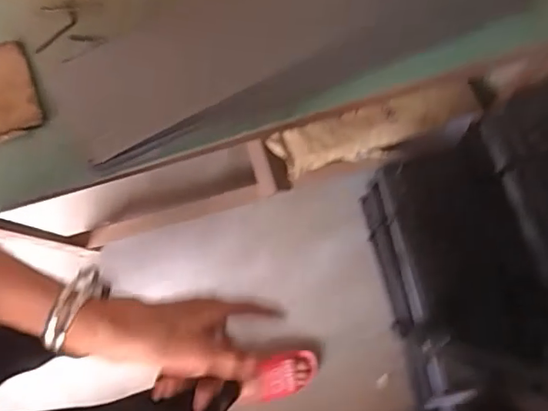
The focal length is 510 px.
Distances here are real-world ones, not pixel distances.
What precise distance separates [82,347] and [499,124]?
0.75 metres

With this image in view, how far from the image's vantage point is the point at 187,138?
2.132 feet

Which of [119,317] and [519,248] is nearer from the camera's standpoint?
[119,317]

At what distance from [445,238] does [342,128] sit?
1.164 feet

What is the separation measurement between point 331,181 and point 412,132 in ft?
0.68

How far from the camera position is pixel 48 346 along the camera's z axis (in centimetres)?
35.5

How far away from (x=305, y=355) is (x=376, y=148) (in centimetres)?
49.0

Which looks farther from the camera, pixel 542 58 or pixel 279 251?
pixel 279 251

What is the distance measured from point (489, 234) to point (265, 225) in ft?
1.77

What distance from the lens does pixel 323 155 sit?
3.559 ft

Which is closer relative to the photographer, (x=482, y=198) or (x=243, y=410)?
(x=482, y=198)

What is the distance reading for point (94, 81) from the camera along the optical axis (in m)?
0.67

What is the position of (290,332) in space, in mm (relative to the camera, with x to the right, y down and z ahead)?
(39, 299, 1193)

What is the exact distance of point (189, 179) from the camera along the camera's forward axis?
48.61 inches

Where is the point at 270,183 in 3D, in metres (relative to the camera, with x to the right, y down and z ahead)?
(-0.007, -0.050, 1.150)

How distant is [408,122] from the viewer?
1.07 m

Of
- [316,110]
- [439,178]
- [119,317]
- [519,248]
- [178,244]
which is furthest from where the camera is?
[178,244]

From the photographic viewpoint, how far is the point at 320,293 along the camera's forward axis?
1.18 metres

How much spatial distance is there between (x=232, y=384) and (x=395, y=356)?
14.65 inches

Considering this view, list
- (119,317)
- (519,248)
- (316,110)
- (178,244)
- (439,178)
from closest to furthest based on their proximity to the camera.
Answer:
(119,317), (316,110), (519,248), (439,178), (178,244)

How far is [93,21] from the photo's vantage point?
2.291ft

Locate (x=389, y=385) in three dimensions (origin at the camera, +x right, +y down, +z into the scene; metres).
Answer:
(0.261, 0.405, 1.138)

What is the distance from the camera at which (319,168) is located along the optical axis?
1125mm
